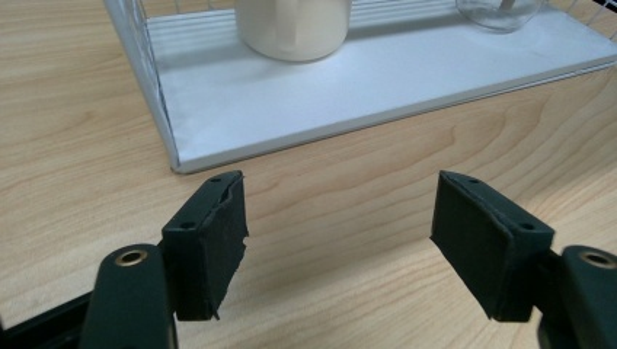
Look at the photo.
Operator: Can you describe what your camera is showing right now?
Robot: My open black gripper fingers are over a light wood-grain surface, in front of a white-bottomed wire rack holding a cream-coloured container and a clear object.
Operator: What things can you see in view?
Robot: I can see a white-bottomed wire rack, a cream-coloured container, a clear object, a wood-grain surface and my two black gripper fingers.
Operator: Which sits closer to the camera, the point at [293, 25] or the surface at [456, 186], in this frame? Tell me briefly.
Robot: The surface at [456, 186] is the nearer one.
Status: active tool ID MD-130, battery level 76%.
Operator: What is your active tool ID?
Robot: My active tool ID is MD-130.
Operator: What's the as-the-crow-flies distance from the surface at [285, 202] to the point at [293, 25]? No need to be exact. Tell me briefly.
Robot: It comes to 115 millimeters.
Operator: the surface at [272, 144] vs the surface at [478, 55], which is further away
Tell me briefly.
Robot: The surface at [478, 55] is the more distant one.
